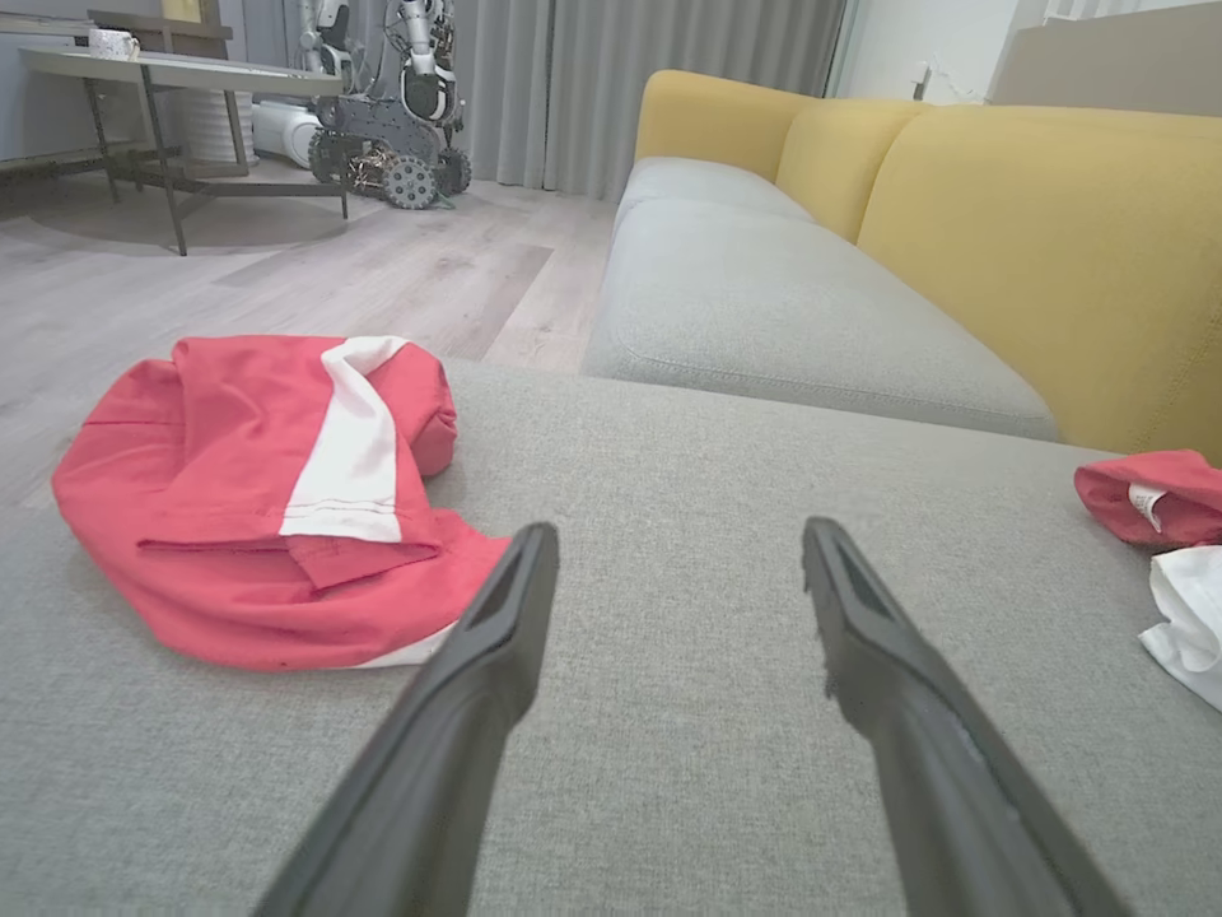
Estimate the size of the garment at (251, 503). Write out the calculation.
Actual size: about 14.3 cm
Edge pixels: (59, 510), (426, 497)
Size in the image = sqrt((426 - 59)^2 + (510 - 497)^2) = 367 px
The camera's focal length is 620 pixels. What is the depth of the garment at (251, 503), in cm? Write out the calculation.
Depth = focal length * actual size / size in the image = 620 * 14.3 / 367 = 24.2 cm
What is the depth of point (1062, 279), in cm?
82.0
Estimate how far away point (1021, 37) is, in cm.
154.1
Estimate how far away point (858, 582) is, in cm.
9.1
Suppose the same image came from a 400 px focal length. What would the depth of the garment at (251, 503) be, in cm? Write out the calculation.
Depth = focal length * actual size / size in the image = 400 * 14.3 / 367 = 15.6 cm
